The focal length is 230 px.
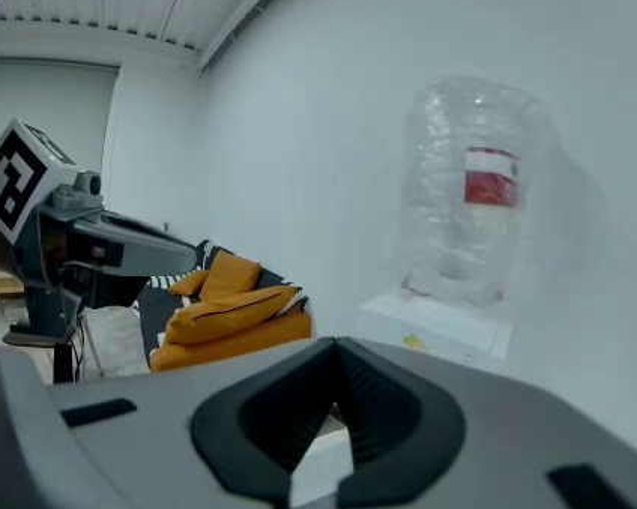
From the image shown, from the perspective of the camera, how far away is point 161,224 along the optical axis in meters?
2.195

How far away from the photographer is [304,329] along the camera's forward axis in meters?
1.055

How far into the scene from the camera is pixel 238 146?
154.9cm

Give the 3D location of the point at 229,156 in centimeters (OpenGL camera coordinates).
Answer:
(-72.9, 76.8, -166.8)

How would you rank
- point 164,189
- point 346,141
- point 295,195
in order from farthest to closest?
point 164,189
point 295,195
point 346,141

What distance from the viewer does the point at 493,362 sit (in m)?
0.290

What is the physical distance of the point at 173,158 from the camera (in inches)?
87.34

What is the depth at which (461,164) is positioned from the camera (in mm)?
329

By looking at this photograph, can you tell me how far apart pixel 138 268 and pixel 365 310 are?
41.7cm

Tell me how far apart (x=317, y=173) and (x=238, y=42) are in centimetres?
205.7

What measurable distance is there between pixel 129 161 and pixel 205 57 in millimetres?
1547

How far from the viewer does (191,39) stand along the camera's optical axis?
1.877m

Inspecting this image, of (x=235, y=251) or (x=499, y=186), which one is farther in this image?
(x=235, y=251)

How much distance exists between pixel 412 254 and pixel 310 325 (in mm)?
758

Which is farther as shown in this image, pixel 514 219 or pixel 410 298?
pixel 410 298

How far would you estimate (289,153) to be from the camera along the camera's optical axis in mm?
1103

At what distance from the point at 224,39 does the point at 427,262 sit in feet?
9.585

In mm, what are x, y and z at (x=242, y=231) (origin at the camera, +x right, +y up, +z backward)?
(-521, 149, -1522)

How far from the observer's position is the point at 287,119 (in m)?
1.105

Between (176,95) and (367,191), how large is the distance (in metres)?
2.872

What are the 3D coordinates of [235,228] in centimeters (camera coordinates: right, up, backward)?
(-61.0, 17.9, -161.0)

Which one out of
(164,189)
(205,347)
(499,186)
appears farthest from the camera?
(164,189)

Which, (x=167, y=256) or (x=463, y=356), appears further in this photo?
(x=463, y=356)
